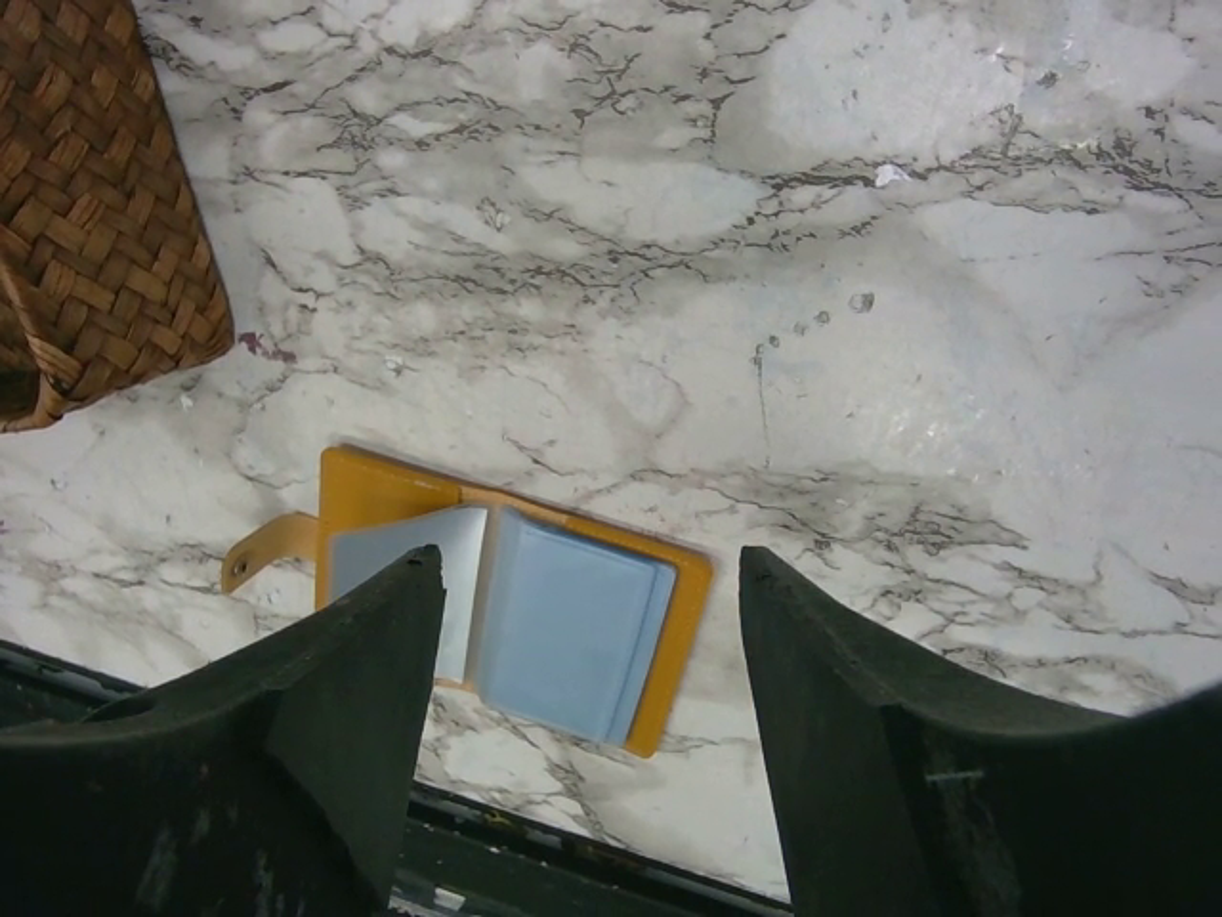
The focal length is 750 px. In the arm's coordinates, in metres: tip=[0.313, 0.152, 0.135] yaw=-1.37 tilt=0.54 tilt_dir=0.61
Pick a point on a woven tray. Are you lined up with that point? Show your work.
Woven tray: at (111, 295)
Spot straight below the gripper: (684, 393)
Offset right in the image ≈ -0.176 m
Offset up in the image ≈ 0.040 m
Image right, in the arm's axes = (cos(yaw), sin(yaw)) = (cos(-1.37), sin(-1.37)) = (0.199, -0.980)
Image up, in the arm's axes = (-sin(yaw), cos(yaw)) = (0.980, 0.199)
Move = offset right × image right + offset up × image up = -0.176 × (0.199, -0.980) + 0.040 × (0.980, 0.199) = (0.004, 0.180) m
New position = tip + move = (0.313, 0.152) + (0.004, 0.180) = (0.317, 0.332) m
Length of the move = √(0.004² + 0.180²) = 0.180 m
Lined up (within 0.02 m)? 0.180 ≥ 0.02, so no
